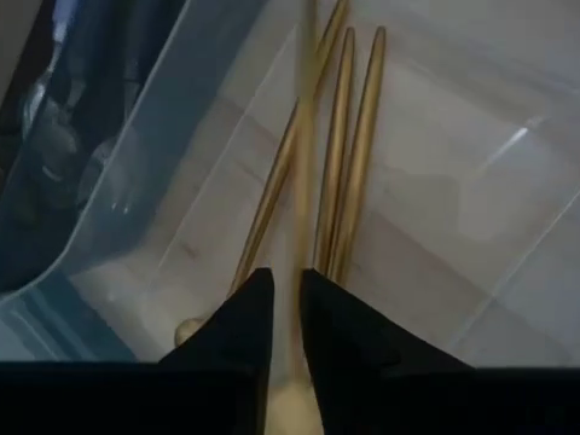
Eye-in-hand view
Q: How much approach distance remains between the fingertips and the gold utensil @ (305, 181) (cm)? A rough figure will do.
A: 6 cm more.
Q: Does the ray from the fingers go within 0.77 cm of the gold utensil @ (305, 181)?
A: no
